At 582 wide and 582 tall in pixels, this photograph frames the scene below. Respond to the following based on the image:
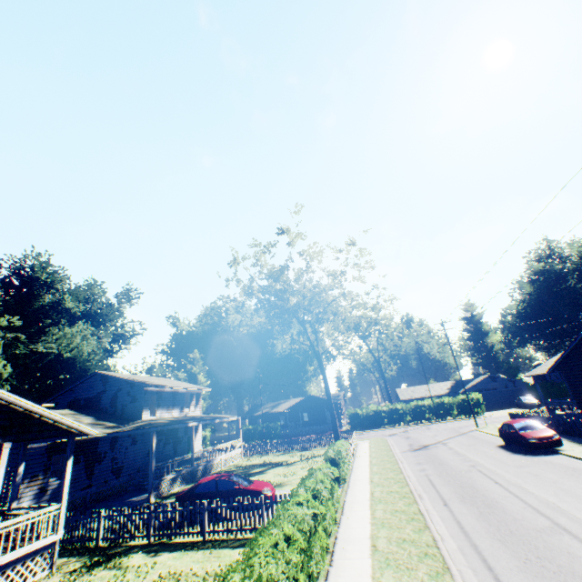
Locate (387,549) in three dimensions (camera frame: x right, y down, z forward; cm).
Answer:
(288, 769, 865)

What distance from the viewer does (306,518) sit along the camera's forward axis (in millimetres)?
7418

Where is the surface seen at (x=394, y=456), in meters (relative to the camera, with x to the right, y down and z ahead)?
(7.83, 12.52, 22.08)

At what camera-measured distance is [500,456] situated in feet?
59.4

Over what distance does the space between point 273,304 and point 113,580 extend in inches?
1004

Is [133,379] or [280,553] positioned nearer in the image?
[280,553]

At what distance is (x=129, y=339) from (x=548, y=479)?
50.6 metres

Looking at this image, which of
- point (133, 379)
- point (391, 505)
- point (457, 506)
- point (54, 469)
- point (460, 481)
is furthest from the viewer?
point (133, 379)

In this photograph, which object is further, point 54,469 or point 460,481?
point 54,469

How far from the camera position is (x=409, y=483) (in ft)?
48.5

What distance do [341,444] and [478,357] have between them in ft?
216

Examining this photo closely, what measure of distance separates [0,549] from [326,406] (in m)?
55.3

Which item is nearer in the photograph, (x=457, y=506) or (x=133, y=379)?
(x=457, y=506)

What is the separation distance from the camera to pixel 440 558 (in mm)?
7809

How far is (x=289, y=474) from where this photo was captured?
2116 centimetres

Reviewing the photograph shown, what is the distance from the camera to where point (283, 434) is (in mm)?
60000

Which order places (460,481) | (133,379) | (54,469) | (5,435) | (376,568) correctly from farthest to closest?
(133,379) → (54,469) → (460,481) → (5,435) → (376,568)

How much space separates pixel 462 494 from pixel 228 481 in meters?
10.8

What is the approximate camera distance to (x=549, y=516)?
948 cm

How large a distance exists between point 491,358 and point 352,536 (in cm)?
7460

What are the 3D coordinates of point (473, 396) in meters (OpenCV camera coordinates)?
(27.67, 15.94, 44.16)

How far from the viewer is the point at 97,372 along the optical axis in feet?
93.0

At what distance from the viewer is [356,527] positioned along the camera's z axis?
10.5 m
